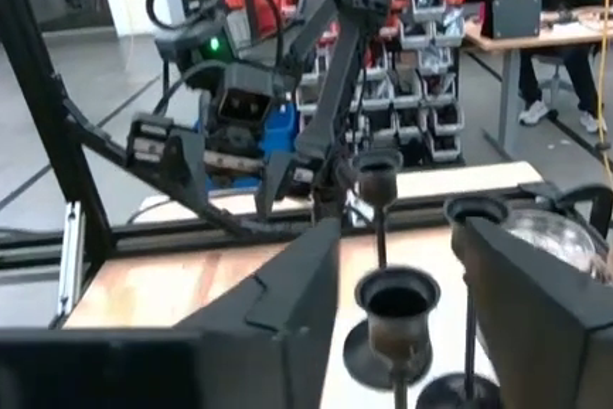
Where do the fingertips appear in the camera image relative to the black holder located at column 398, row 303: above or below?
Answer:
above
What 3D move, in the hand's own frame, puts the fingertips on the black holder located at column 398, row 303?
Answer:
right by 0.6 centimetres, down by 6.2 centimetres, forward by 5.3 centimetres
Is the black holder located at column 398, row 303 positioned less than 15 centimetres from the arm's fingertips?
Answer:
yes
